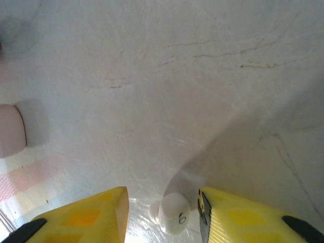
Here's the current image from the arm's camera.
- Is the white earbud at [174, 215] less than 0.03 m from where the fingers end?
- yes
